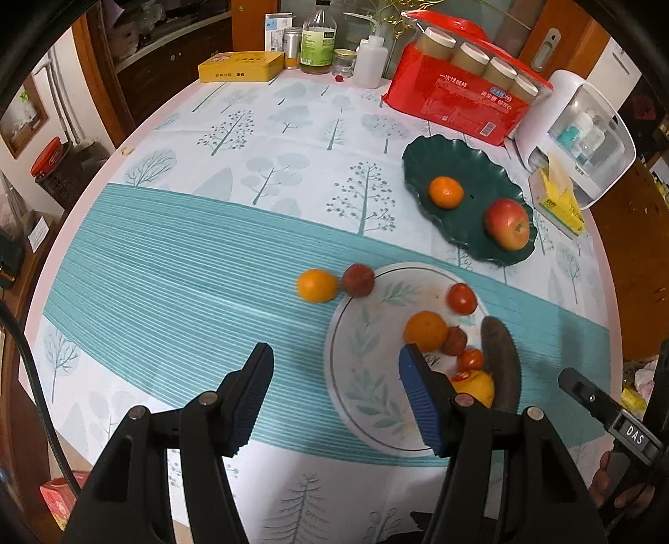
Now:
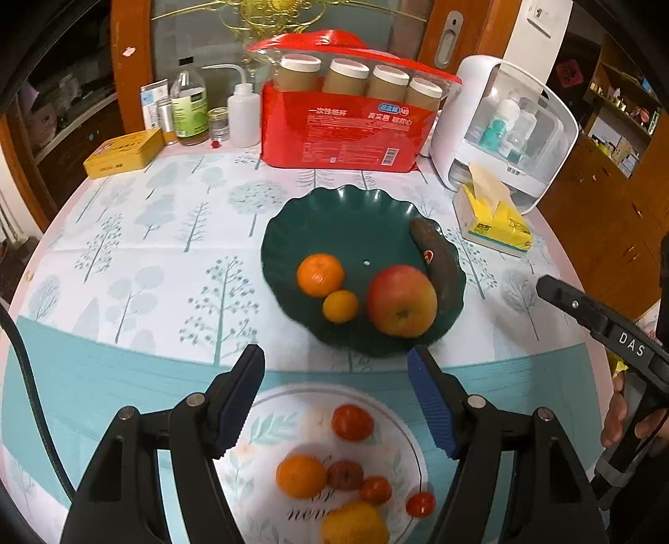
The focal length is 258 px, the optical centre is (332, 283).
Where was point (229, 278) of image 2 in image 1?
[371, 177]
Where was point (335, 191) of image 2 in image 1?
[451, 141]
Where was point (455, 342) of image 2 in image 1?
[523, 273]
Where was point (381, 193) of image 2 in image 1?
[482, 153]
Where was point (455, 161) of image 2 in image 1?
[536, 148]
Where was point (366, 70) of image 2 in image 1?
[486, 58]
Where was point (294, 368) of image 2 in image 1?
[421, 252]
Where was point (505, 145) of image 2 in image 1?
[577, 148]
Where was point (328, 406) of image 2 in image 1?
[444, 285]
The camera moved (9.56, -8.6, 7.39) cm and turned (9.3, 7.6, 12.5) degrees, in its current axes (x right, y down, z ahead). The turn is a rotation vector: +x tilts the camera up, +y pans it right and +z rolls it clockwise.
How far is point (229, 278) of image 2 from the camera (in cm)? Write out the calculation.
Same point in image 1: (371, 177)
Lens distortion: too large to triangulate
Depth ≈ 27.2 cm
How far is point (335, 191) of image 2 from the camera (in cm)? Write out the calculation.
Same point in image 1: (451, 141)
Lens distortion: too large to triangulate
Depth ≈ 34.4 cm
